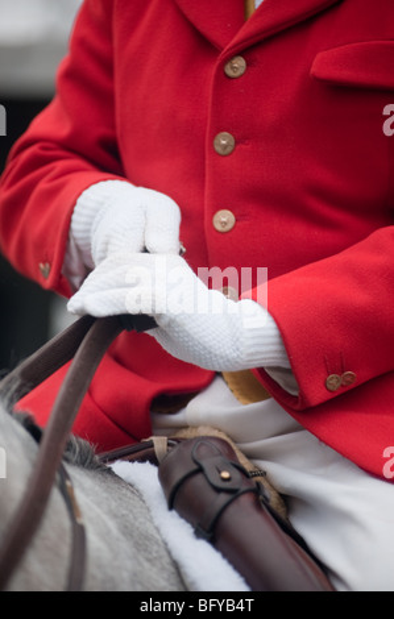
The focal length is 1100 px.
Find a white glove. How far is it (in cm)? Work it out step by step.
Location: (183, 311)
Edges: (91, 274), (286, 356)
Span in the image = √((286 - 91)² + (356 - 274)²) = 212 px
Actual span ≈ 18.0 cm
Depth = focal length · actual span / span in the image = 1100 · 18.0 / 212 = 93.4 cm
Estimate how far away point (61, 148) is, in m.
1.234
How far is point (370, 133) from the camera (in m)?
1.047
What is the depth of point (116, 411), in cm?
109.9
